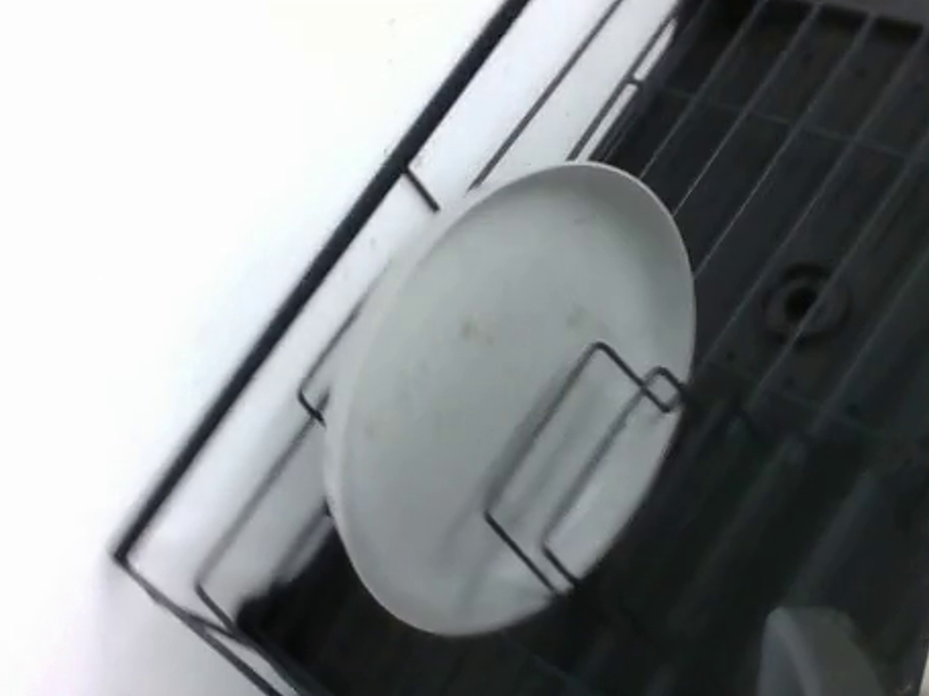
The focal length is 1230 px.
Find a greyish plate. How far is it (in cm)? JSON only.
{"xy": [505, 399], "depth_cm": 48.9}
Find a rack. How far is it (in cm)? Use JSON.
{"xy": [881, 113], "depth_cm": 63.1}
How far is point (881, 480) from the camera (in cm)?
53.2
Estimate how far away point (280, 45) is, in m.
0.466
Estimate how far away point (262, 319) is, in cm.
51.3
